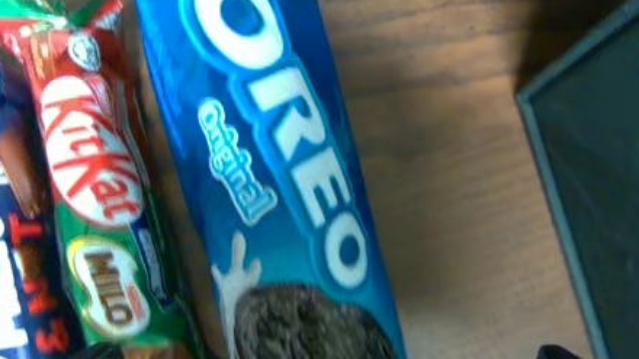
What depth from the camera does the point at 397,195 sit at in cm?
15.0

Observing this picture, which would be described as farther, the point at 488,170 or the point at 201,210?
the point at 488,170

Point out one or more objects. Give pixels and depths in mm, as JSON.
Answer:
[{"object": "KitKat Milo bar", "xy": [89, 130], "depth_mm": 123}, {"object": "Oreo pack", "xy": [278, 188], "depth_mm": 108}]

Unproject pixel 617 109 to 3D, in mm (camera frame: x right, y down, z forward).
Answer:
(71, -16, 111)

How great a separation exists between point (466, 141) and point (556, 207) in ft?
0.11

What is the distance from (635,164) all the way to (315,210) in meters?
0.08

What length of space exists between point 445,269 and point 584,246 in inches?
1.61

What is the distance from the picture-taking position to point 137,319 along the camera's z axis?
0.386 ft

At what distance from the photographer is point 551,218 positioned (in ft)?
0.49

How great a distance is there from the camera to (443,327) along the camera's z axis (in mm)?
144

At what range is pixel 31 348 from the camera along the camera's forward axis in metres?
0.12

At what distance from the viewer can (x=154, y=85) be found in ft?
0.42

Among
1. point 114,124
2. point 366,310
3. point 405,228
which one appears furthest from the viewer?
point 405,228

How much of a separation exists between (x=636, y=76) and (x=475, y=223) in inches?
2.45

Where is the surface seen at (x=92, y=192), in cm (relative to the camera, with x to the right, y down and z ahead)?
(-5.8, 0.3, 12.0)

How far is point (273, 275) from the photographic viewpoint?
0.10 metres

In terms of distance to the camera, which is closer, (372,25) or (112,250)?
(112,250)

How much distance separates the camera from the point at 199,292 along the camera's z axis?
14.3 centimetres
